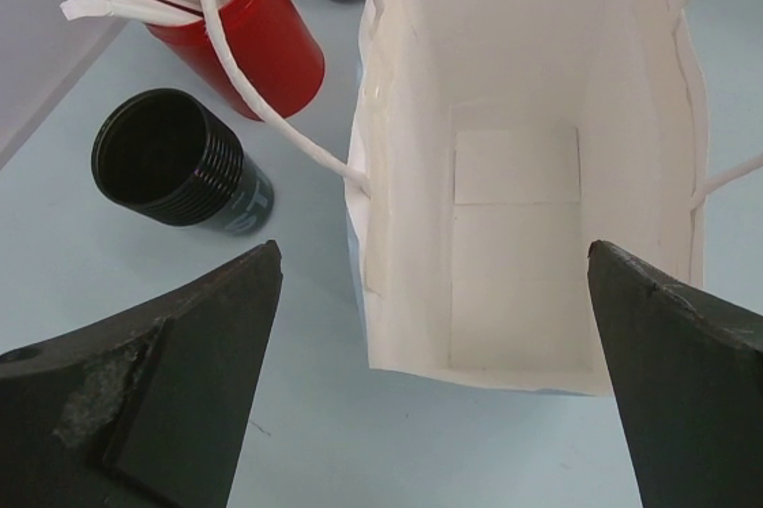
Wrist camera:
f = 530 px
Q: If a scanner moves across this frame right to left, which of the handle at 701,194 or the red cup at 277,53 gets scanned earlier?
(1) the handle (2) the red cup
A: 1
Q: In normalised coordinates running from -1 at the left edge to +1 at the right edge, is the handle at 701,194's horizontal coordinate negative or positive?
(1) negative (2) positive
A: 2
Q: In a top-to-bottom list of what's in the photo, would the handle at 701,194 be placed ahead of the red cup at 277,53?
(1) yes (2) no
A: 2
